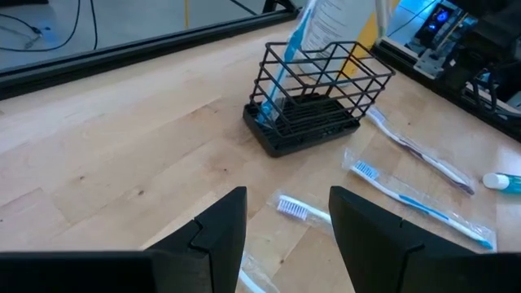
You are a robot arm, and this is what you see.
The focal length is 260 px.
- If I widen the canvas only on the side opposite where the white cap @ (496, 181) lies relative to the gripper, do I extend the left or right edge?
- Left
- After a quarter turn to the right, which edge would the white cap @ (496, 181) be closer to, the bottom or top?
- Bottom
